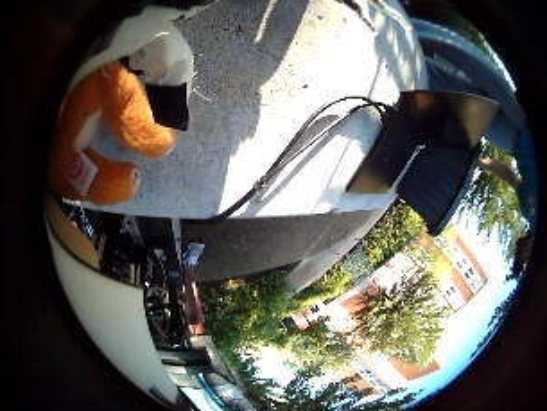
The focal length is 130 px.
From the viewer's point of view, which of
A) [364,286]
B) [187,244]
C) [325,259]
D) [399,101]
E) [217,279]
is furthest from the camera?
[364,286]

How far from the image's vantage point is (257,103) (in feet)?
0.333

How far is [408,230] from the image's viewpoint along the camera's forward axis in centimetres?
256.9

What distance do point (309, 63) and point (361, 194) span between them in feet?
1.206

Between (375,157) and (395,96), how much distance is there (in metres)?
0.137

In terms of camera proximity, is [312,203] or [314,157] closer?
[314,157]

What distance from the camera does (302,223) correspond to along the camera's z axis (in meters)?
1.308

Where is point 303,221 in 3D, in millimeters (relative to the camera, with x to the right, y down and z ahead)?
(294, 163, 1301)

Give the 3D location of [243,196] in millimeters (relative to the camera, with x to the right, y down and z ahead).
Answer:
(-37, -10, 162)

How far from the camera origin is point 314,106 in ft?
0.394

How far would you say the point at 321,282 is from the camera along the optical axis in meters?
4.549

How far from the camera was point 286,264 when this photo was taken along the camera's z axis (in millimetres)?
1936

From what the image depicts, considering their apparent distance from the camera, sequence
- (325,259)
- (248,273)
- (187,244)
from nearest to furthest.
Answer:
(187,244) → (248,273) → (325,259)

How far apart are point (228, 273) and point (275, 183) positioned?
1552 millimetres

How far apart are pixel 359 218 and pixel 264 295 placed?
1.952 metres

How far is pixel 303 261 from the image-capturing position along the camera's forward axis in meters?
2.192

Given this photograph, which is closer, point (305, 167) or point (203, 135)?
point (203, 135)

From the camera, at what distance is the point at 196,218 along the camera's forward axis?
172mm

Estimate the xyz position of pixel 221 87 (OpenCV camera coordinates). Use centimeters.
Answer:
(-4.6, -9.4, 8.1)

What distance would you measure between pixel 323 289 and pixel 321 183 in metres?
5.623

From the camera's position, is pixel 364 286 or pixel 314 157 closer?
pixel 314 157

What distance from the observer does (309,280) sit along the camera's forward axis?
3995mm

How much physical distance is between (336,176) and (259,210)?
0.154 m
